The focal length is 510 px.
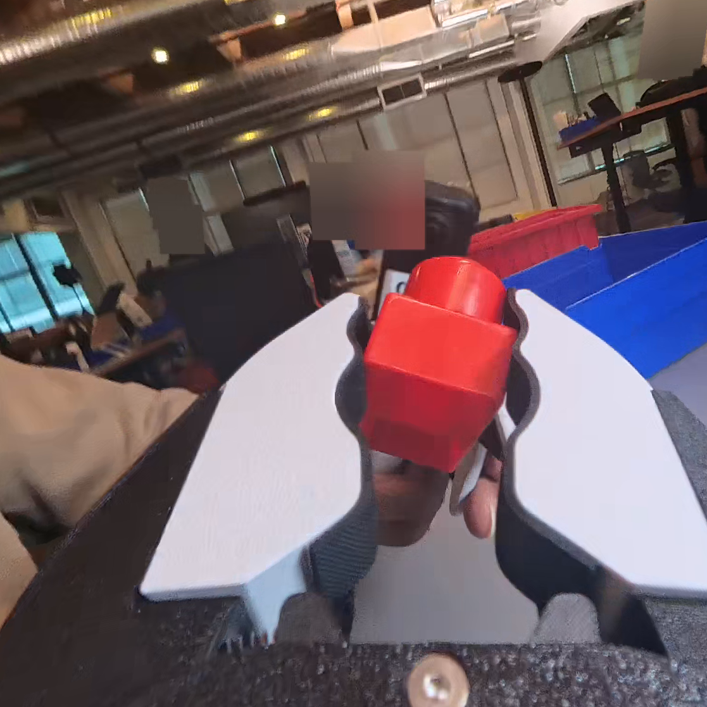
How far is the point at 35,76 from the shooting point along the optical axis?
3.725 m

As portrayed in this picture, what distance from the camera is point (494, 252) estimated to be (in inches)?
35.25

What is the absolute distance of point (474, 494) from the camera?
200 mm

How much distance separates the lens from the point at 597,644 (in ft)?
0.186

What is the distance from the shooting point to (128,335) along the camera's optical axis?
471.0 cm

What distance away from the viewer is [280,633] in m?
0.061

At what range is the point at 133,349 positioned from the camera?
3.972 metres

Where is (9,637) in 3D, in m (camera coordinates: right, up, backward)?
(-0.037, -0.031, -0.066)

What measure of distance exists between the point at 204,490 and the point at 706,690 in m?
0.066

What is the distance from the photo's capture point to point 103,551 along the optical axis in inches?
2.91

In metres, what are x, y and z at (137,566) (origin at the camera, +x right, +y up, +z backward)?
(-0.026, -0.027, -0.071)

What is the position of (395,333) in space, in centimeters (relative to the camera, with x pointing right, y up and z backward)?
(1.0, 0.5, -11.1)

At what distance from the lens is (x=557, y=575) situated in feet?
0.216
